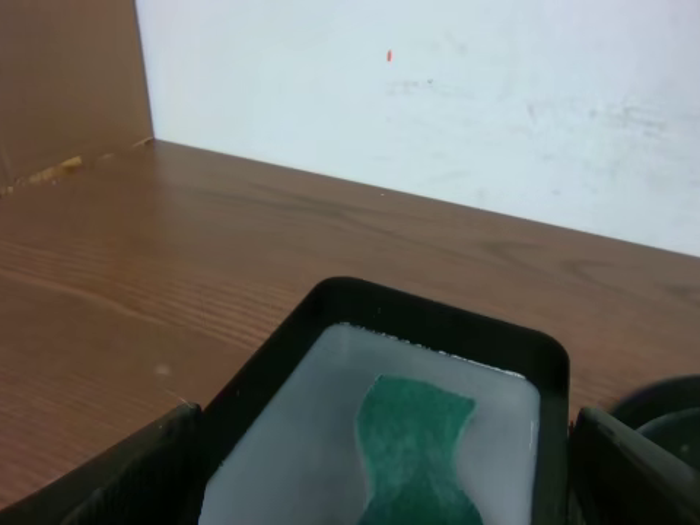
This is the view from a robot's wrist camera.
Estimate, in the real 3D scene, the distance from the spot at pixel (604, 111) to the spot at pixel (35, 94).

~62.9 cm.

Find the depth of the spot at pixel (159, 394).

~31.7 cm.

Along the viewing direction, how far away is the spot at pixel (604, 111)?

~49.2 cm.

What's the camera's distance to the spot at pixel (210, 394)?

~31.9 cm.

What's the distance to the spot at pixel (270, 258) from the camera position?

~46.7 cm.

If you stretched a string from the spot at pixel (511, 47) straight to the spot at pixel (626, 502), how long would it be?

~52.1 cm.

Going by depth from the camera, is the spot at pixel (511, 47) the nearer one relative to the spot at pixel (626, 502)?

No.

